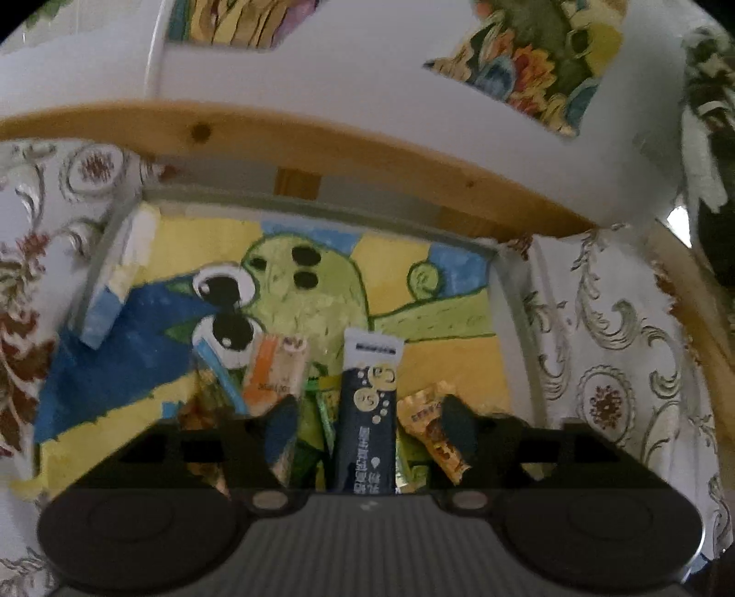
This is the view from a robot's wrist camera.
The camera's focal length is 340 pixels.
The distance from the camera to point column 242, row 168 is 0.296 meters.
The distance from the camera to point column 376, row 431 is 0.203 meters.
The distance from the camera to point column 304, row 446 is 0.210 meters.
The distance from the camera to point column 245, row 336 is 0.233 meters.
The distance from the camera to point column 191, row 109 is 0.244 meters.
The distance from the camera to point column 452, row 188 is 0.344 meters.
